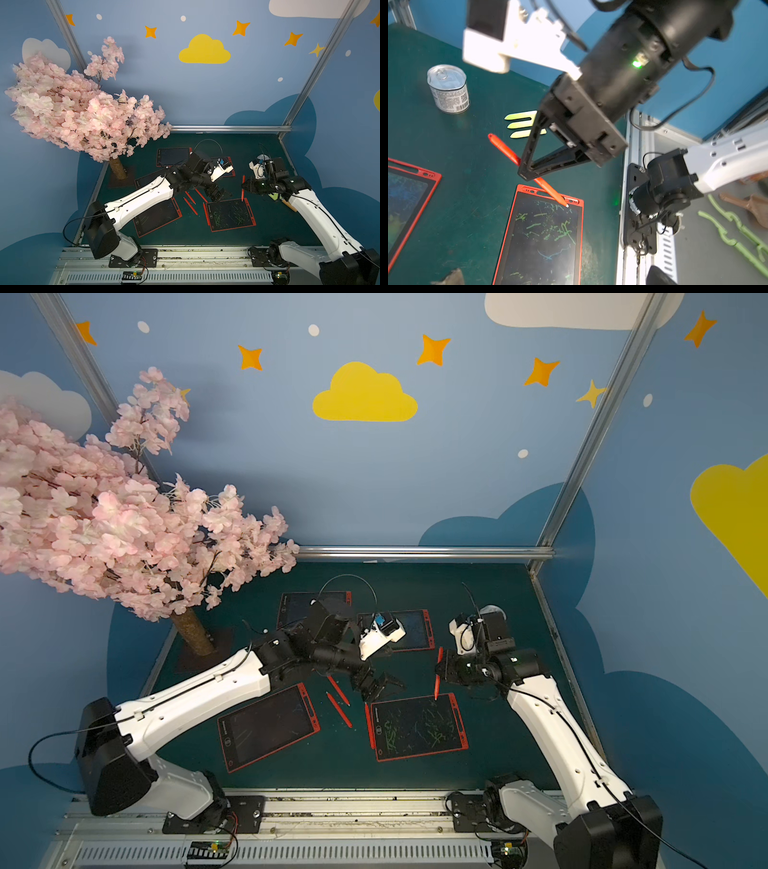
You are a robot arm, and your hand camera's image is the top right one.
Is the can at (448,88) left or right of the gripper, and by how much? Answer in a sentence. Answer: In the left-right direction, the can at (448,88) is displaced from the claw by 8.4 inches to the left.
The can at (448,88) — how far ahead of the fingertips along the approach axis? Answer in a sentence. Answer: The approach-axis offset between the TCP and the can at (448,88) is 13.1 inches.
